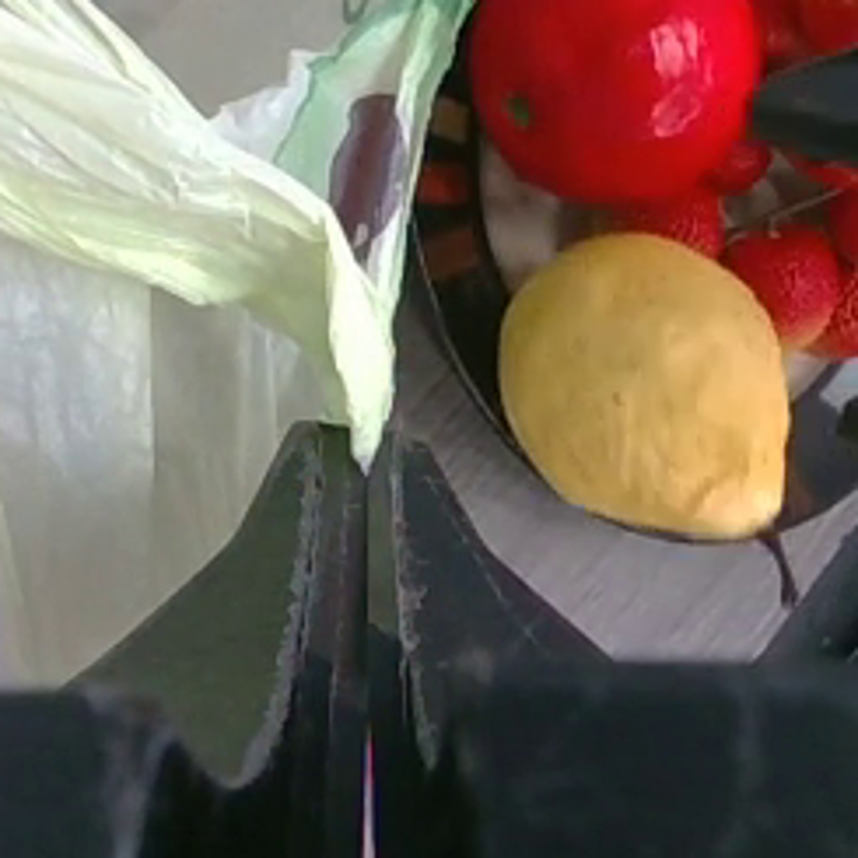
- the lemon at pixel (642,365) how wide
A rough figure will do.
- 7cm
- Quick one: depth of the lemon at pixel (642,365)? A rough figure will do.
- 34cm
